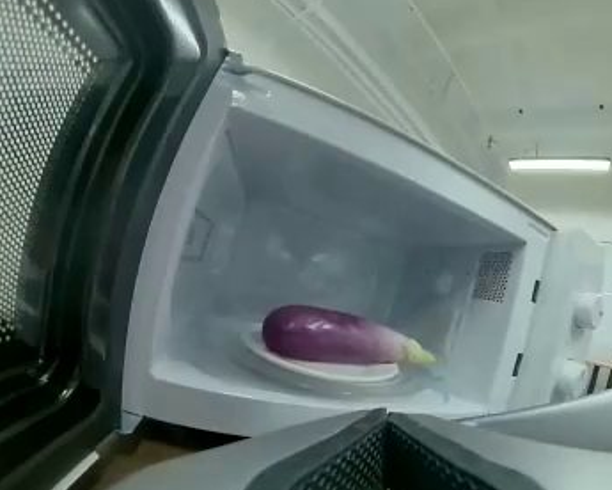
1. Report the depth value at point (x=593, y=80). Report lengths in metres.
1.627
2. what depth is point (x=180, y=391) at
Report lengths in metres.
0.156
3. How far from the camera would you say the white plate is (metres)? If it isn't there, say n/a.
0.184
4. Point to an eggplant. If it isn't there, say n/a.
(x=330, y=338)
